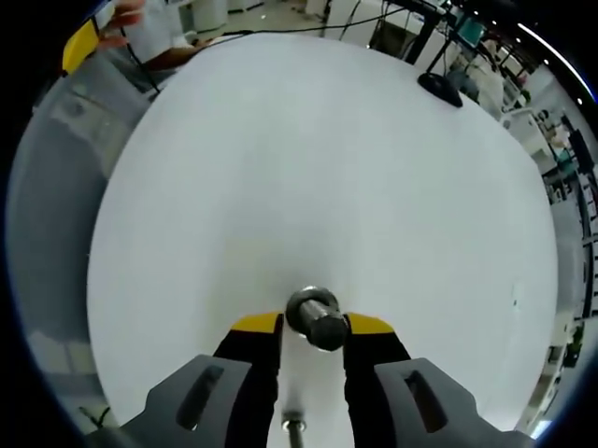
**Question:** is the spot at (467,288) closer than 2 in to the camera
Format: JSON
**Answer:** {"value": false}

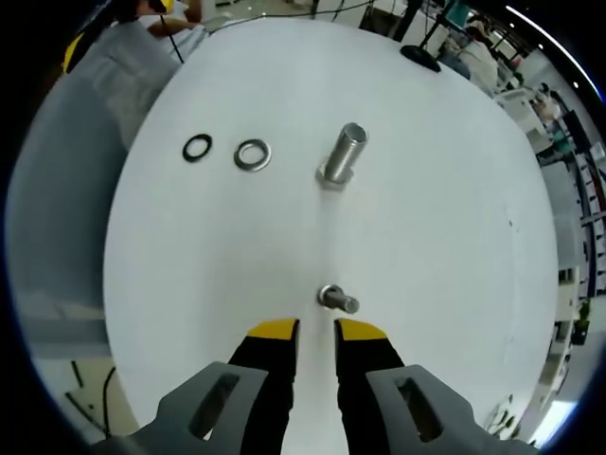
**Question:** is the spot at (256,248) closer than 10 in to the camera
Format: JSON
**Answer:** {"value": true}

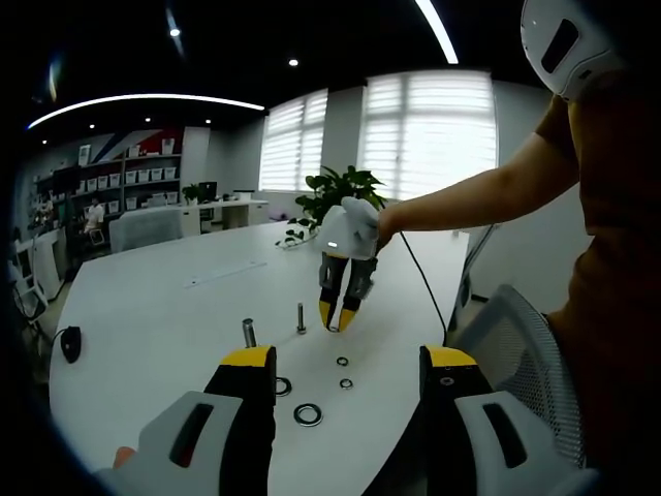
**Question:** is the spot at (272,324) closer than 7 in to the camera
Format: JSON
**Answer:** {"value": false}

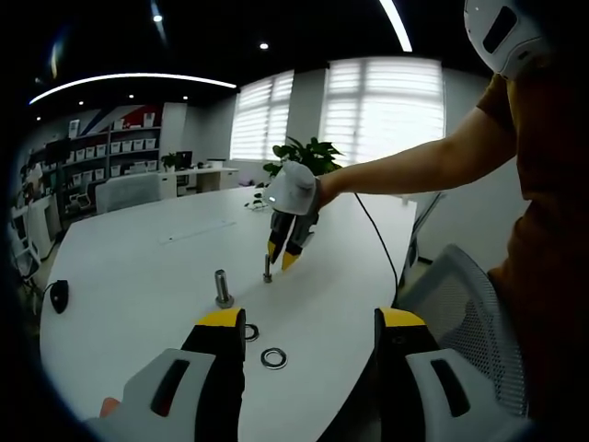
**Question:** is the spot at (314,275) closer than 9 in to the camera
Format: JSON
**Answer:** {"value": false}

